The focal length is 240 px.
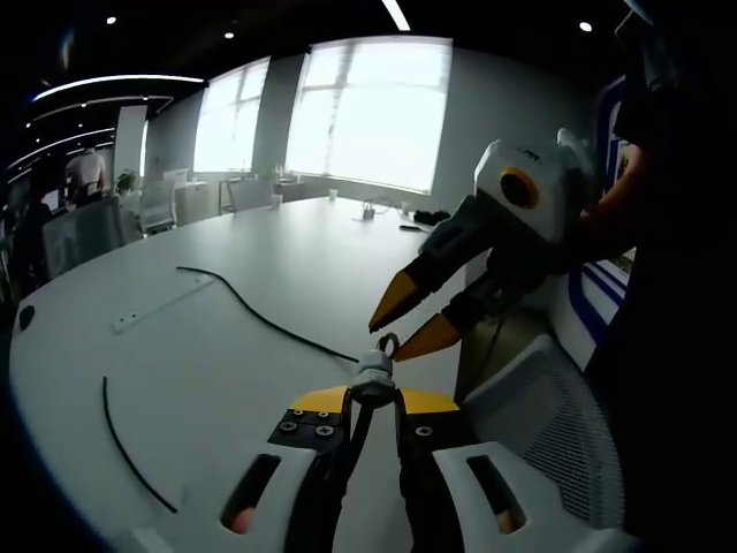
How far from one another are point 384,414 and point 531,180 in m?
0.30

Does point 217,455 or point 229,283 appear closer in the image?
point 217,455

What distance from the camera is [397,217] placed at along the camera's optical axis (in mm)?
1584

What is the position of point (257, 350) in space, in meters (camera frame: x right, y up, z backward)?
(-0.187, -0.117, -0.351)

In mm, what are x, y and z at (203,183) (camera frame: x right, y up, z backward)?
(-2522, 1413, -2775)

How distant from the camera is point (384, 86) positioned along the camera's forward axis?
2101 millimetres

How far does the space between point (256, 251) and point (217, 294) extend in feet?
0.92

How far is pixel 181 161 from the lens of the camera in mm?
3613

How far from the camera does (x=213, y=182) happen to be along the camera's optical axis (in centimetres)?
295.8

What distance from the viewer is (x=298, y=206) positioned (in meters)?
1.50

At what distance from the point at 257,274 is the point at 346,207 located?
1.17 m

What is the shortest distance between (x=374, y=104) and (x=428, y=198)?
1270 mm

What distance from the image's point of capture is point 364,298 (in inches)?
22.03

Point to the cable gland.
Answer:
(371, 373)

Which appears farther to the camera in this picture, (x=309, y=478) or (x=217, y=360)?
(x=217, y=360)

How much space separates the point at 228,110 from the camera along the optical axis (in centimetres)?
286.5

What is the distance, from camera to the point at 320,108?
243.8cm

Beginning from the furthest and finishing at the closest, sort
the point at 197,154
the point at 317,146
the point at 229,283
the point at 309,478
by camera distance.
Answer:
the point at 197,154, the point at 317,146, the point at 229,283, the point at 309,478
